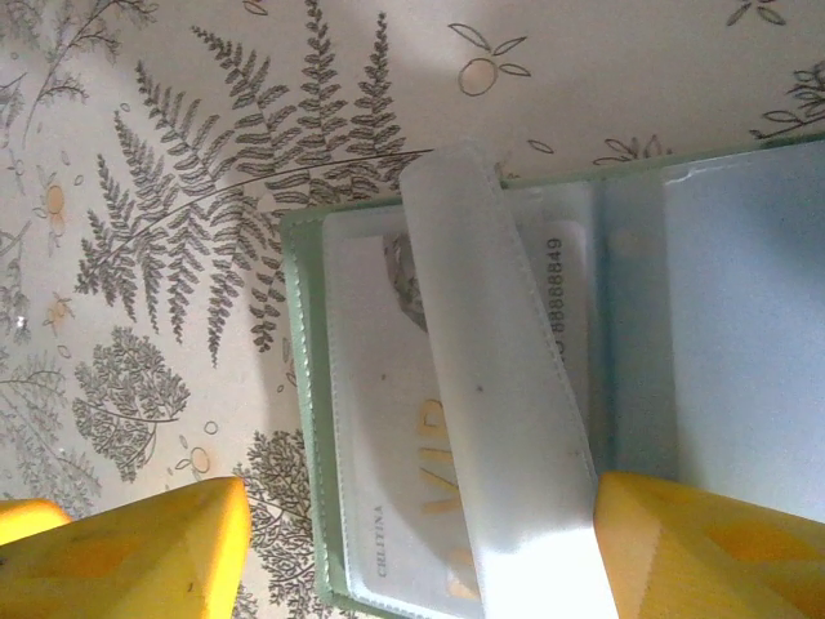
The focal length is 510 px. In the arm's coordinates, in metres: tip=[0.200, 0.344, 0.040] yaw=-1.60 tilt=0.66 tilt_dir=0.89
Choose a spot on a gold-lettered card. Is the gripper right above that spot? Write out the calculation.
Gold-lettered card: at (388, 517)
Going straight down, the gripper lands at: (451, 479)
Gap right in the picture ~ -0.019 m
Gap up in the picture ~ -0.015 m
Picture right, in the arm's axes = (cos(yaw), sin(yaw)) = (cos(-1.60), sin(-1.60)) = (-0.029, -1.000)
Picture up, in the arm's axes = (-sin(yaw), cos(yaw)) = (1.000, -0.029)
Move = gap right * picture right + gap up * picture up = -0.019 * (-0.029, -1.000) + (-0.015) * (1.000, -0.029) = (-0.014, 0.019) m
Goal = tip + move = (0.200, 0.344) + (-0.014, 0.019) = (0.186, 0.363) m
Distance to move = sqrt((-0.014)**2 + 0.019**2) = 0.024 m
Lined up (within 0.02 m)? 0.024 >= 0.02, so no
